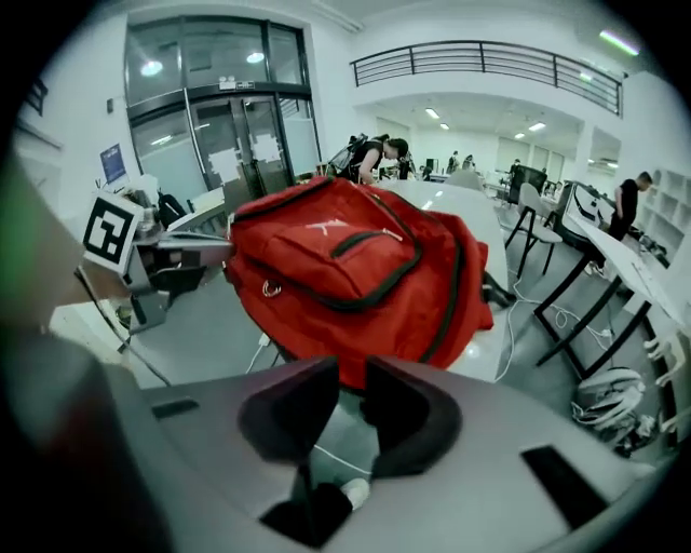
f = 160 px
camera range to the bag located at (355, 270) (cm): 18.0
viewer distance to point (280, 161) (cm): 276.9
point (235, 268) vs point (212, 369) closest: point (235, 268)
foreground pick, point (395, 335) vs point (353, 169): point (395, 335)
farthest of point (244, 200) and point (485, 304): point (244, 200)
